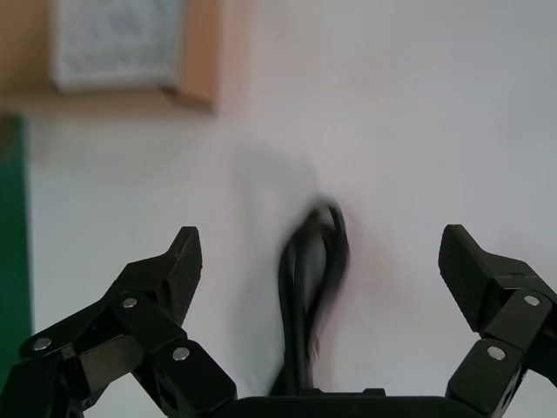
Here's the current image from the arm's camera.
[request] the depth at the spot at pixel 108,347?
a) 6.8 in
b) 4.0 in
[reply] b
[request] Tell me the distance from the viewpoint to the spot at pixel 295,377.
a) 6.2 in
b) 10.4 in
[reply] b
[request] What distance is the spot at pixel 21,47 from the camera at?
a) 13.5 in
b) 8.2 in
[reply] a
[request] What depth does the camera see the spot at pixel 10,64 at?
a) 25.6 in
b) 13.6 in
c) 48.4 in
d) 7.2 in
[reply] b
